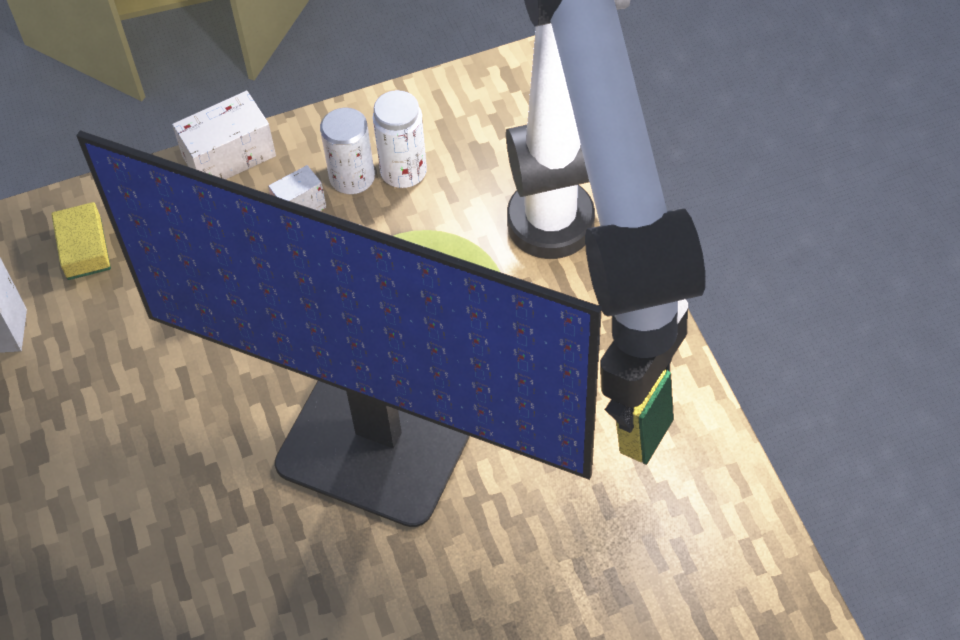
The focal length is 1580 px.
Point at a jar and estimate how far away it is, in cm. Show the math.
Position in the image: (399, 139)
Edges: (376, 141), (423, 136)
Size in the image = sqrt((423 - 376)**2 + (141 - 136)**2) = 47 px
True size ~ 6.5 cm
Distance = focal length * true size / size in the image = 1580 * 6.5 / 47 = 218.5 cm
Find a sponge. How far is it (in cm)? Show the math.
Position in the image: (80, 241)
Edges: (57, 245), (104, 236)
Size in the image = sqrt((104 - 57)**2 + (245 - 236)**2) = 48 px
True size ~ 6.6 cm
Distance = focal length * true size / size in the image = 1580 * 6.6 / 48 = 217.2 cm
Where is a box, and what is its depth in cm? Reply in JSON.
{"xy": [300, 189], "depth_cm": 220.8}
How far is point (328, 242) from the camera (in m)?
1.654
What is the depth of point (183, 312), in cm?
194.2
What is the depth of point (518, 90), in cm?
236.8
